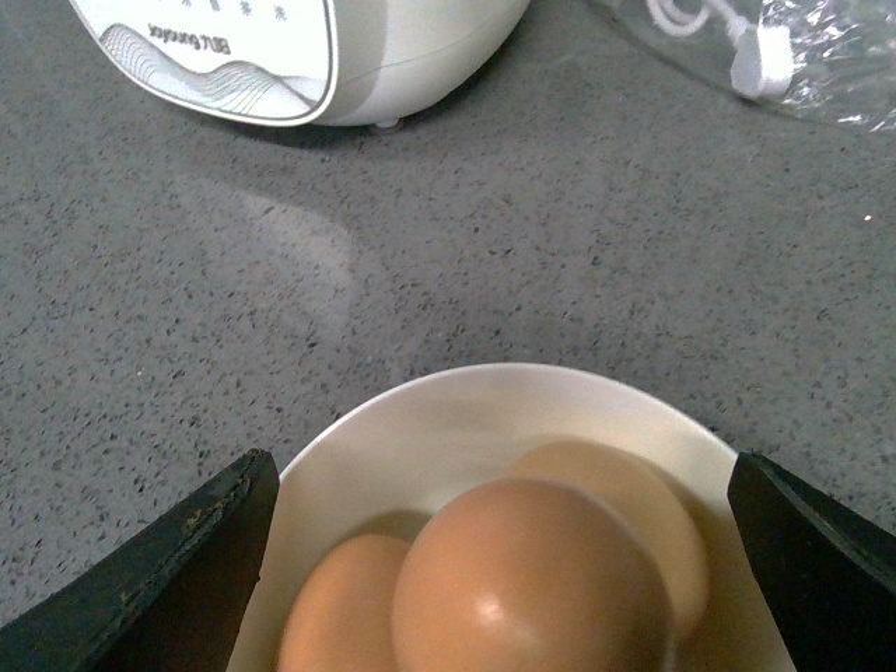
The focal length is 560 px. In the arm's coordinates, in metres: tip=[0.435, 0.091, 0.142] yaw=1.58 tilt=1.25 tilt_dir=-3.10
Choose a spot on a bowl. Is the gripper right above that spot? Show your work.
Bowl: at (445, 433)
Where the gripper would land: (496, 589)
Error right in the picture ≈ -0.011 m
Error up in the picture ≈ 0.024 m
Picture right, in the arm's axes = (cos(yaw), sin(yaw)) = (cos(1.58), sin(1.58)) = (-0.009, 1.000)
Picture up, in the arm's axes = (-sin(yaw), cos(yaw)) = (-1.000, -0.009)
Move = error right · picture right + error up · picture up = -0.011 · (-0.009, 1.000) + 0.024 · (-1.000, -0.009) = (-0.024, -0.011) m
New position = tip + move = (0.435, 0.091) + (-0.024, -0.011) = (0.411, 0.080) m
Length of the move = √((-0.024)² + (-0.011)²) = 0.026 m
Lined up (within 0.02 m)? 0.026 ≥ 0.02, so no
